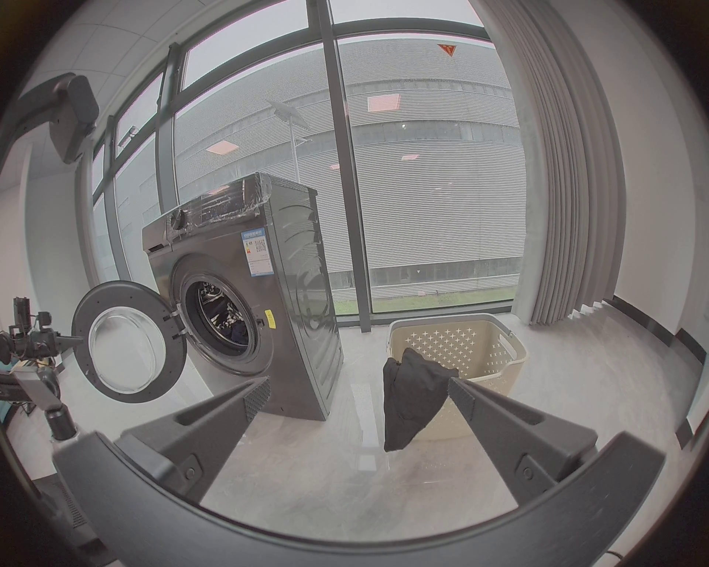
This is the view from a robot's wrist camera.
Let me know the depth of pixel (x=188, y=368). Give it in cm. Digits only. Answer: 92.5
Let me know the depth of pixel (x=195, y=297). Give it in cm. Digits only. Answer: 57.5
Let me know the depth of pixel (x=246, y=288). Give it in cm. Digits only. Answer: 45.7
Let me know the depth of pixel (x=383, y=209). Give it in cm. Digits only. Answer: 106.0
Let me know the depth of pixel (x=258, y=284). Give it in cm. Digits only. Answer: 44.4
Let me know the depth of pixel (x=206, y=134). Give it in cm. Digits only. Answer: 97.3
